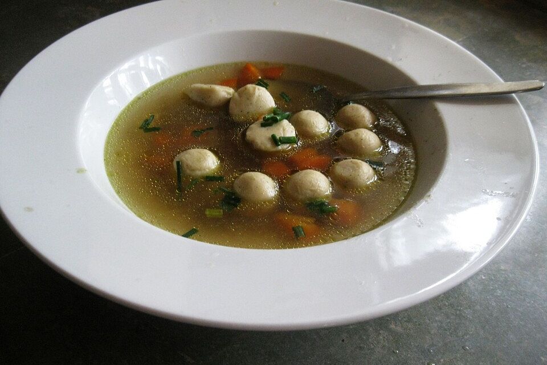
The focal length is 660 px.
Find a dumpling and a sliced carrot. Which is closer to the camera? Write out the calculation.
Dumpling: at (265, 136), depth ≈ 35.1 cm
Sliced carrot: at (297, 221), depth ≈ 31.5 cm
Comparison: 31.5 < 35.1
Closer to the camera: sliced carrot
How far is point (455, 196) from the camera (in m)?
0.292
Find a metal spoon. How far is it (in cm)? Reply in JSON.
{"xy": [450, 90], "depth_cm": 34.4}
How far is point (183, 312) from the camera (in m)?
0.243
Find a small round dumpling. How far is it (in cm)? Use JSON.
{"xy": [209, 94], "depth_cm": 37.8}
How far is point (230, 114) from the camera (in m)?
0.378
